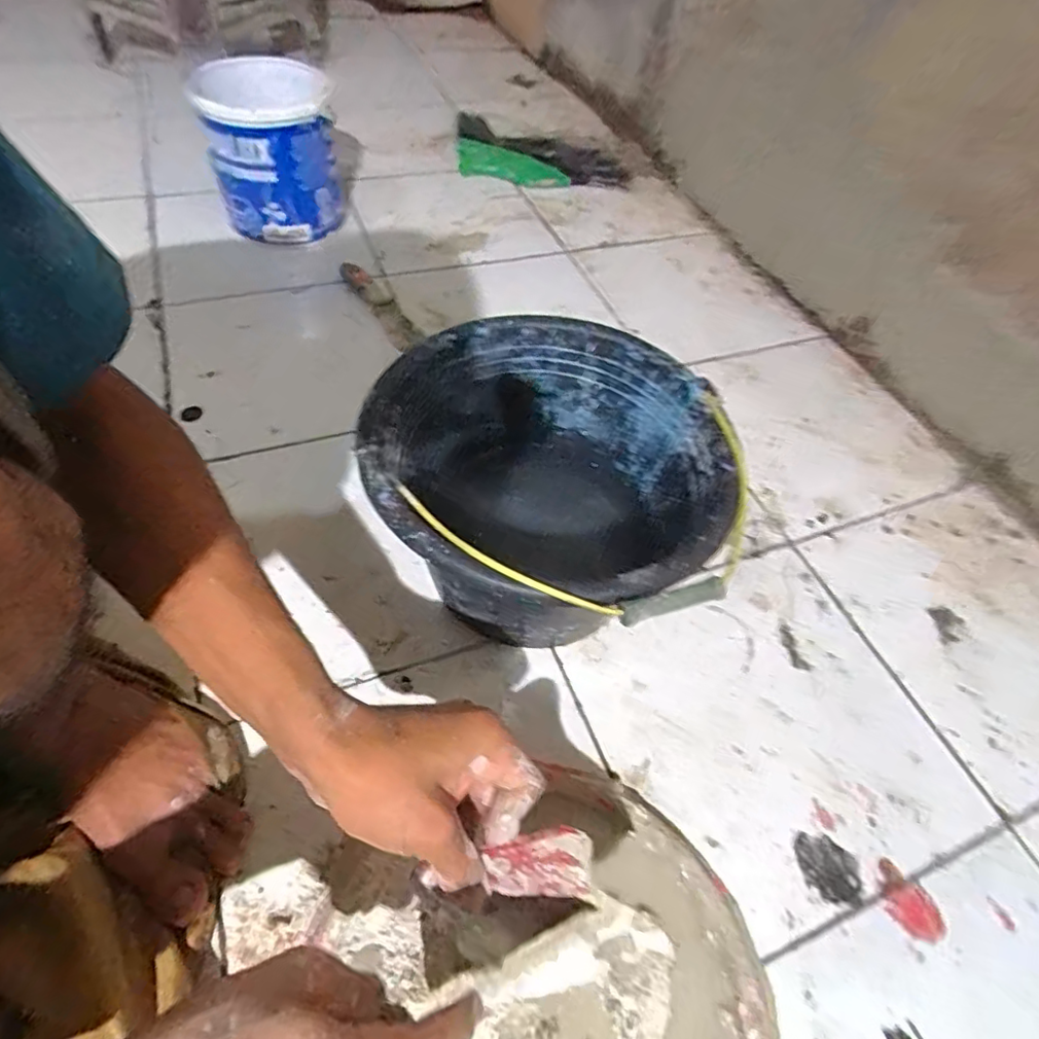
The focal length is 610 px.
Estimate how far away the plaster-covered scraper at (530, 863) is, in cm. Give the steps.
Edge pixels: (480, 858), (592, 861)
Physical size: about 5.9 cm
Apparent size = sqrt((592 - 480)^2 + (861 - 858)^2) = 112 px
Depth = focal length * physical size / apparent size = 610 * 5.9 / 112 = 32.1 cm
